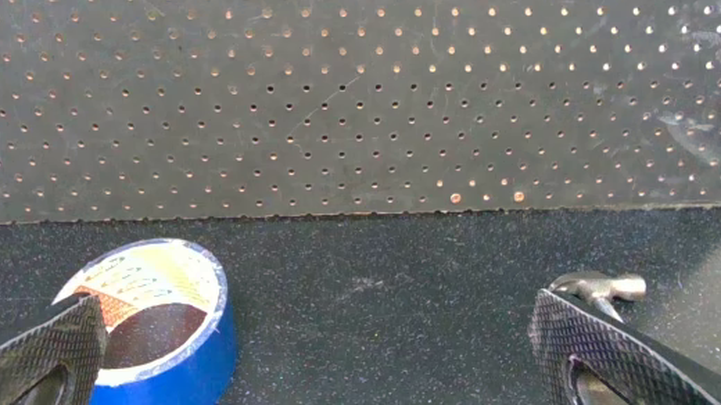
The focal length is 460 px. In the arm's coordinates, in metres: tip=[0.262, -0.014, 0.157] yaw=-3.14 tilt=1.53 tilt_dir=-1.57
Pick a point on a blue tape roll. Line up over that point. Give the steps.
Blue tape roll: pixel (155, 314)
Spot straight below the gripper: below the image
Gap right in the image ≈ -0.106 m
Gap up in the image ≈ 0.122 m
Image right, in the arm's axes = (cos(yaw), sin(yaw)) = (cos(-3.14), sin(-3.14)) = (-1.000, -0.002)
Image up, in the arm's axes = (-sin(yaw), cos(yaw)) = (0.002, -1.000)
Move = gap right × image right + gap up × image up = -0.106 × (-1.000, -0.002) + 0.122 × (0.002, -1.000) = (0.106, -0.122) m
New position = tip + move = (0.262, -0.014) + (0.106, -0.122) = (0.368, -0.136) m
Length of the move = √(0.106² + (-0.122)²) = 0.162 m
Already lined up (within 0.02 m)? 0.162 ≥ 0.02, so no
